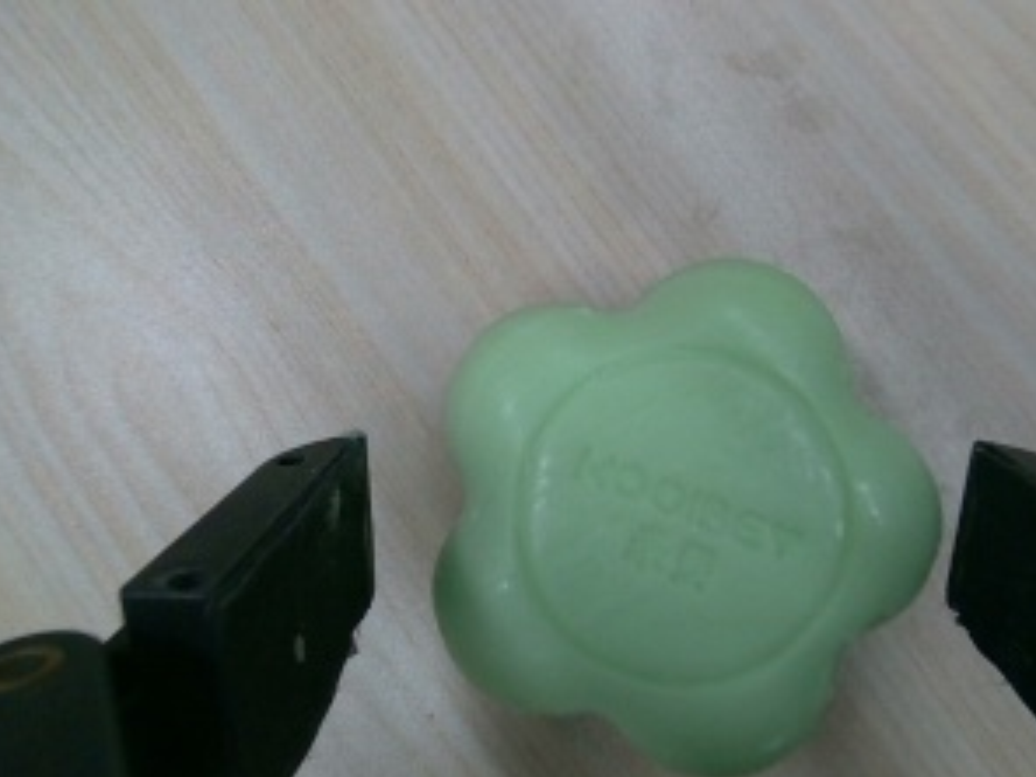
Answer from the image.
distance camera to the green flower-shaped soap bar at column 698, row 530 (centimetres): 8.9
width (the green flower-shaped soap bar at column 698, row 530) (centimetres): 5.7
